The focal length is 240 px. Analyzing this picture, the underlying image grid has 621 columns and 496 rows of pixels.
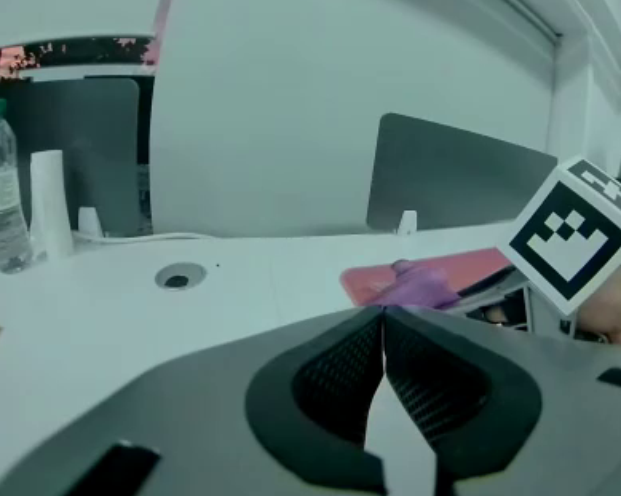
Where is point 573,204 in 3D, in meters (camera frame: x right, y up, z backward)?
(0.136, 0.015, -0.078)

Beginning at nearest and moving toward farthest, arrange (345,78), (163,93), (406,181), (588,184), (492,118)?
(588,184)
(406,181)
(163,93)
(345,78)
(492,118)

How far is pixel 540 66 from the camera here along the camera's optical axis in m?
0.610

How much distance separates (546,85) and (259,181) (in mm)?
1481

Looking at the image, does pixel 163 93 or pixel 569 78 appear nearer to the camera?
pixel 163 93

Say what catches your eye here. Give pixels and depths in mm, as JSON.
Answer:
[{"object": "cloth", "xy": [417, 284], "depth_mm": 233}]

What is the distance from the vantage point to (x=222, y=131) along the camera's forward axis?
0.575 metres

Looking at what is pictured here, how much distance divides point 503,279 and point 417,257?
239 millimetres

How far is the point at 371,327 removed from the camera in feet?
0.320

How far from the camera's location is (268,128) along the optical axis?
23.28 inches

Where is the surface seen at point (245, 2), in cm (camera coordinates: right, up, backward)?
(-21.6, 59.5, -43.1)

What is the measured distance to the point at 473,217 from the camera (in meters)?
0.533

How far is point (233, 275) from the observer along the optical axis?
13.29 inches

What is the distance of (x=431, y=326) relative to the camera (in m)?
0.084

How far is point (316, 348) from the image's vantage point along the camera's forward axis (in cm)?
7.8

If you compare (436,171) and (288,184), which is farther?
(288,184)

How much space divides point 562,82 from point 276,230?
1604 millimetres

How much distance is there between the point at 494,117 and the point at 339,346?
3.603ft
